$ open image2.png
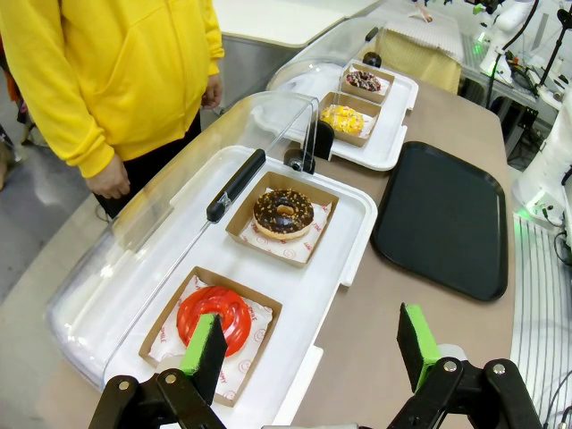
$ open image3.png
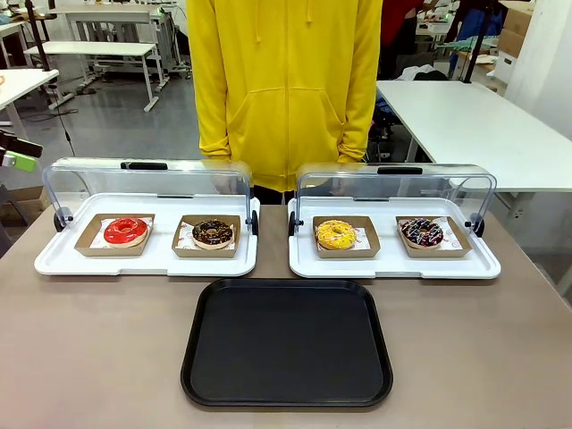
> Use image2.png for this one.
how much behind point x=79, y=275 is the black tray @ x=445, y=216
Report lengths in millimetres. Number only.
294
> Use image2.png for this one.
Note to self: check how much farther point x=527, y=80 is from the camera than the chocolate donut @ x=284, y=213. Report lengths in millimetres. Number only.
778
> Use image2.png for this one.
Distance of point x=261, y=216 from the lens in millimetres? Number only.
484
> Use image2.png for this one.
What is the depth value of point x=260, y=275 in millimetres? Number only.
455
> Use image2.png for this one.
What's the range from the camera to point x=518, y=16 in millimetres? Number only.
961
